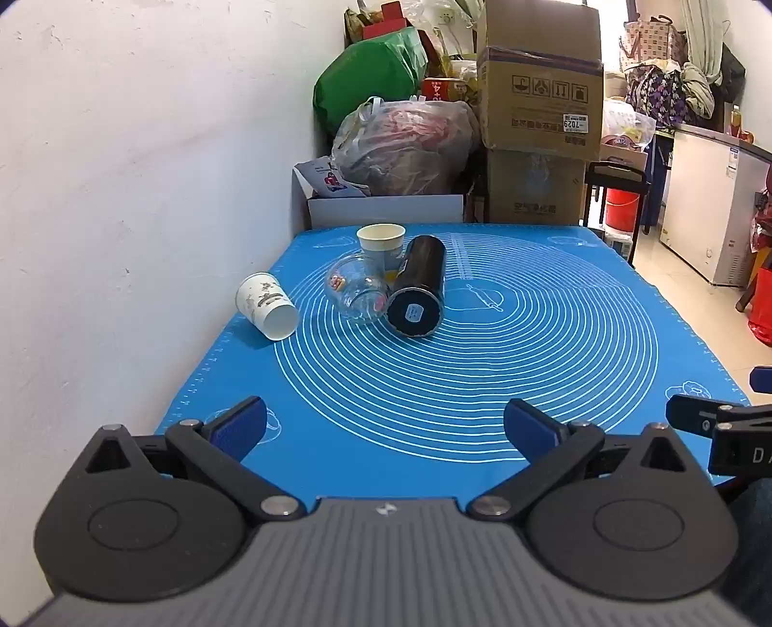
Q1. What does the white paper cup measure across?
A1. 0.058 m

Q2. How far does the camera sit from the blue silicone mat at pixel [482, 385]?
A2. 0.357 m

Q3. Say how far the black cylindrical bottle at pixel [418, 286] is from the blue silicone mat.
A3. 0.132 m

